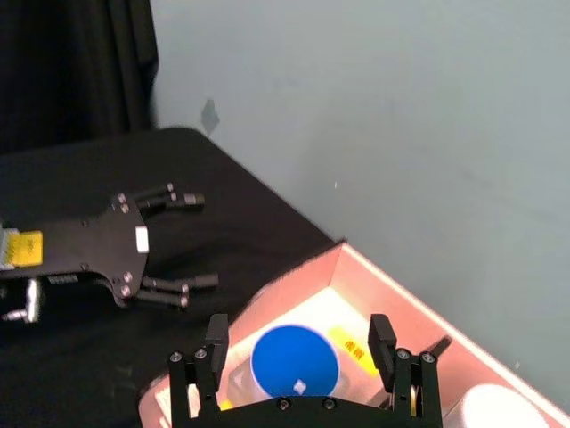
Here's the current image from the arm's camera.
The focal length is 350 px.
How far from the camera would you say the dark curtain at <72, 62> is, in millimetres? About 749 mm.
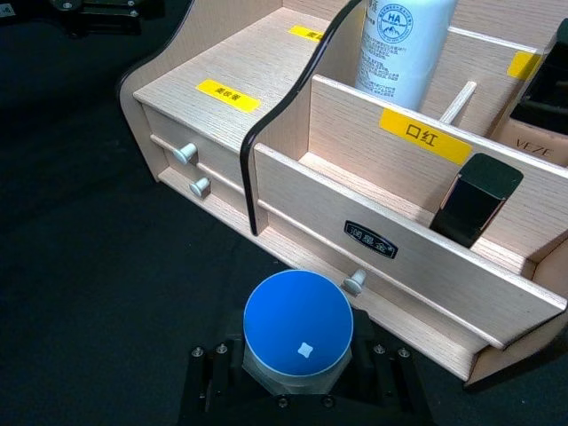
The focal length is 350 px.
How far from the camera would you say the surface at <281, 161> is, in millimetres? About 188 mm.
